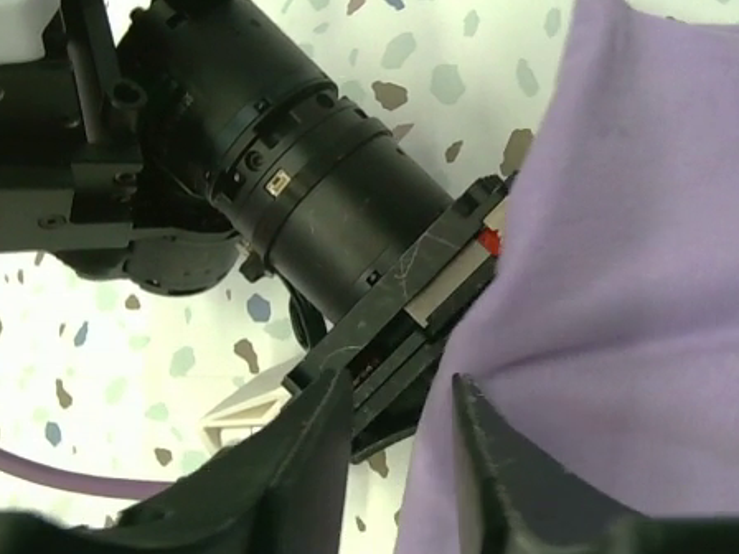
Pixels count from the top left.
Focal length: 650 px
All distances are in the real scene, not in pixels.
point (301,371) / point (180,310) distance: 16.3 centimetres.
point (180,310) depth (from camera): 33.2 centimetres.
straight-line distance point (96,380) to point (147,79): 21.3 centimetres.
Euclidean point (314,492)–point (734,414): 12.5 centimetres.
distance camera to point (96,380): 35.9 centimetres.
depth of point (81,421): 36.1 centimetres.
